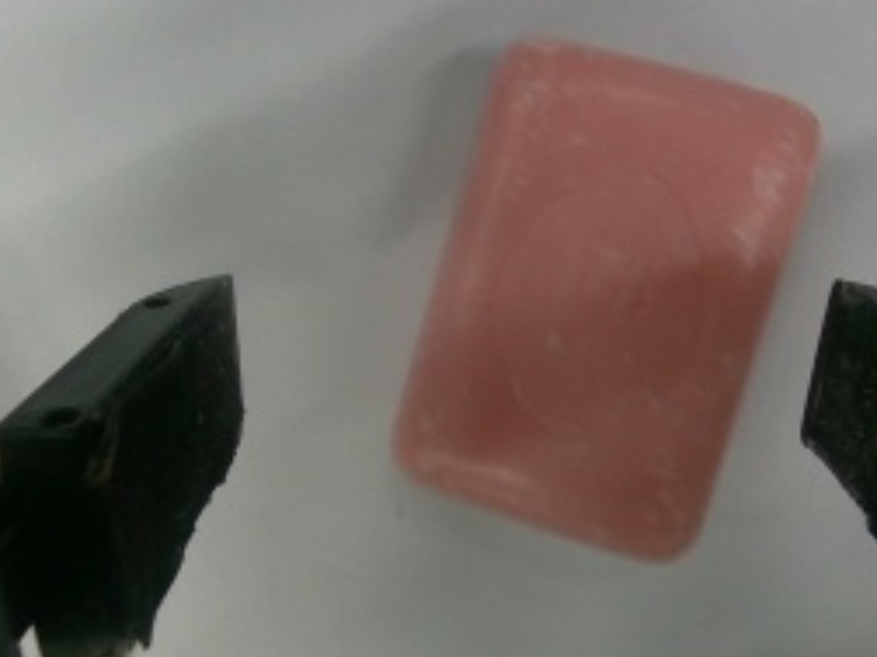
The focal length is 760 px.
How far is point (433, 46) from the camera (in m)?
0.147
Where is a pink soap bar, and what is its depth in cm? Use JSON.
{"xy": [642, 179], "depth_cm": 11.7}
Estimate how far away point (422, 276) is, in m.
0.151
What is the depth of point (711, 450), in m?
0.120
